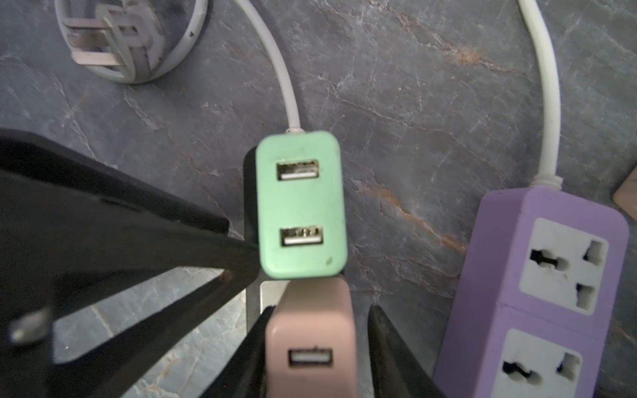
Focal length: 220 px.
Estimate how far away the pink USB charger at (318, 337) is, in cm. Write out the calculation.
True size ≈ 2.6 cm
Edge pixels: (264, 339), (356, 336)
Size in pixels = √((356 − 264)² + (339 − 336)²) = 92 px
Distance = focal length × true size / size in pixels = 220 × 2.6 / 92 = 6.2 cm
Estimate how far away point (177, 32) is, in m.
0.157
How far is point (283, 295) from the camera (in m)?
0.080
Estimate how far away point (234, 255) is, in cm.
8.8
